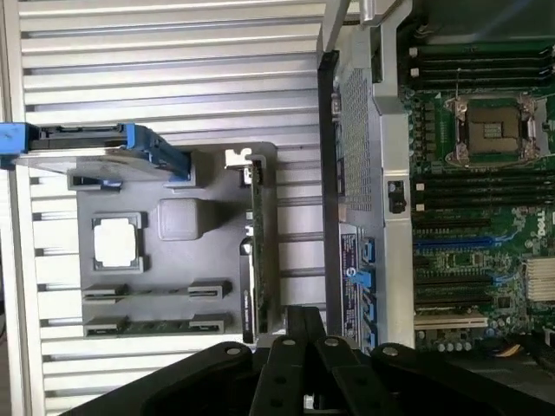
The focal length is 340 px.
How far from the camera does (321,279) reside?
1.240ft

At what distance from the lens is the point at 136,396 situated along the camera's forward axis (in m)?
0.077

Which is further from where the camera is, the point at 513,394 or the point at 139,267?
the point at 139,267

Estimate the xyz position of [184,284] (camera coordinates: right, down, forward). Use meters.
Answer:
(-0.100, 0.079, 0.370)

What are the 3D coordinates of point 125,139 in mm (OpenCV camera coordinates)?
(-98, -47, 219)

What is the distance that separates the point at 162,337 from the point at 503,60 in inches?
18.56

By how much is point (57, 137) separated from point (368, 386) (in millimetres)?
234

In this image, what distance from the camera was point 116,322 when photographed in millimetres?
353

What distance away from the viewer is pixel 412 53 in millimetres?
336

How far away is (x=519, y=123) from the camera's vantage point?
35.2cm

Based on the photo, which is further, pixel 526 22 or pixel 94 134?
pixel 526 22

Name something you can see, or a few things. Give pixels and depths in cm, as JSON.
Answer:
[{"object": "ram", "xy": [157, 326], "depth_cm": 36.0}, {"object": "grey parts holder", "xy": [174, 185], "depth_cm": 33.5}]

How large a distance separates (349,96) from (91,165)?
0.702ft

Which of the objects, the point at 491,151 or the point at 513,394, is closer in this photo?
the point at 513,394

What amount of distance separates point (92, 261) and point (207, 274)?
4.96 inches

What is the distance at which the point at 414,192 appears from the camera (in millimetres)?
346

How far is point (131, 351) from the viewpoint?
382mm

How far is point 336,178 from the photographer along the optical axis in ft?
1.174
